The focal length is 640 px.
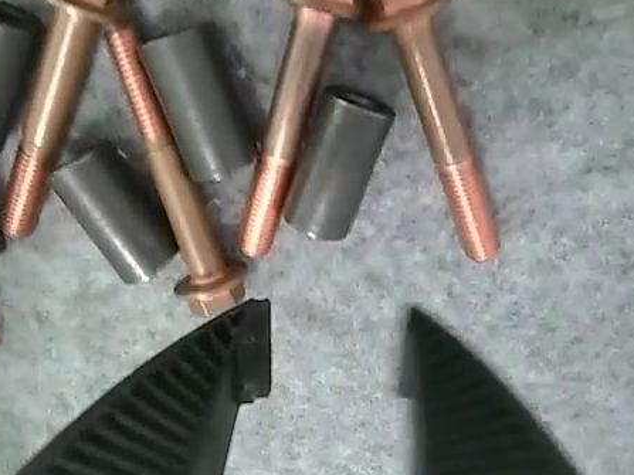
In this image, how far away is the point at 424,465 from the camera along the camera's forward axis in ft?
0.287

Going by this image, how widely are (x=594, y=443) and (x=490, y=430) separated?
125 mm

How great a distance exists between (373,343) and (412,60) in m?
0.084

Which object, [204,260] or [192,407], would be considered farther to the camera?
[204,260]

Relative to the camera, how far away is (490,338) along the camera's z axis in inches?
7.30

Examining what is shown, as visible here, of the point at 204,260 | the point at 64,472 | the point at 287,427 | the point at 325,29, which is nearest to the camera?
the point at 64,472

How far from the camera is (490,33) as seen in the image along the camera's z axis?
0.151 meters

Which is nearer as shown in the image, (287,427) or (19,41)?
(19,41)

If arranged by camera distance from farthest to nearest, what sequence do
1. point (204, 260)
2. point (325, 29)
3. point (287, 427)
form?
point (287, 427), point (204, 260), point (325, 29)

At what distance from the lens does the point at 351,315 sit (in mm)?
184

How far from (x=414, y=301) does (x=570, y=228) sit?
4.6 cm

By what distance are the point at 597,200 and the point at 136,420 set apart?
0.128 meters

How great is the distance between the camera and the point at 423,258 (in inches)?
6.93

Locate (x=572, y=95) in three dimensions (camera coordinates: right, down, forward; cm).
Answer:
(6.3, -3.5, 15.6)

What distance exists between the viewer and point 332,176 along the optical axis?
0.155m

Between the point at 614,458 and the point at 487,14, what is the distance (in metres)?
0.141

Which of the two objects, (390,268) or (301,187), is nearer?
(301,187)

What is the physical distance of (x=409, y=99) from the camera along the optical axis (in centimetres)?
15.8

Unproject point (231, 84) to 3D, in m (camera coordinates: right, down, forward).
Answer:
(-0.020, -0.037, 0.152)

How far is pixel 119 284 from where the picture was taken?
0.184 metres

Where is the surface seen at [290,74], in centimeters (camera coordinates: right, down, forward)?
(-0.6, -3.8, 14.8)

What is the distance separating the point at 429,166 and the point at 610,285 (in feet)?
0.202

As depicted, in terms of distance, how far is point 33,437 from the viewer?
20.8 cm
